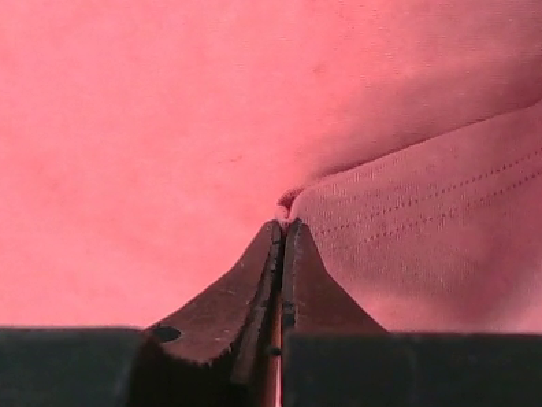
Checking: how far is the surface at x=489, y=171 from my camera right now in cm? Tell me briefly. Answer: The surface at x=489, y=171 is at a depth of 16.0 cm.
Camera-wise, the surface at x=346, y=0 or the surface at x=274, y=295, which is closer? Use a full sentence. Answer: The surface at x=346, y=0 and the surface at x=274, y=295 differ in depth, and the closer of them is the surface at x=274, y=295.
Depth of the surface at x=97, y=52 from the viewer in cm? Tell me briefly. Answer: The surface at x=97, y=52 sits 16.6 cm from the camera.
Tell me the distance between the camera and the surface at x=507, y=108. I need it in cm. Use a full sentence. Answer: Along the camera's viewing axis, the surface at x=507, y=108 is 15.6 cm out.
